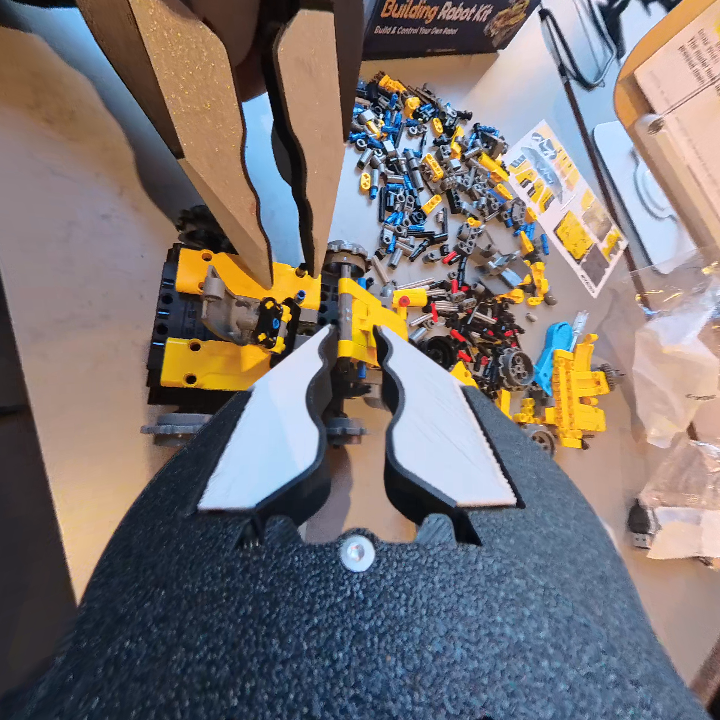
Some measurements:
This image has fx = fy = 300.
point [224, 78] range from camera: 0.11 metres
point [90, 473] range from camera: 0.15 metres
point [75, 378] range from camera: 0.16 metres
point [208, 198] range from camera: 0.12 metres
point [671, 459] range from camera: 0.30 metres
